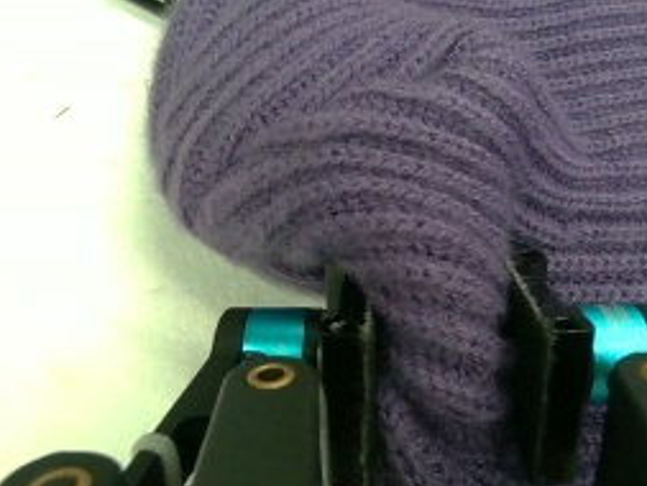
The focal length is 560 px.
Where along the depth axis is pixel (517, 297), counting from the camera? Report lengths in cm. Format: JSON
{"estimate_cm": 7.8}

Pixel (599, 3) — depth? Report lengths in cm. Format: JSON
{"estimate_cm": 11.5}

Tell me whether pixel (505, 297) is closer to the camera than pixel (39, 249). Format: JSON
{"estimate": true}

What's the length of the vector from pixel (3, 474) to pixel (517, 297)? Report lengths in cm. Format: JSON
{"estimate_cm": 9.4}

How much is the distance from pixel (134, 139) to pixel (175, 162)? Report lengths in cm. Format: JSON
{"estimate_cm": 4.4}

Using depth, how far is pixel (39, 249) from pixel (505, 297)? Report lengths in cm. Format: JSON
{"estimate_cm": 9.6}

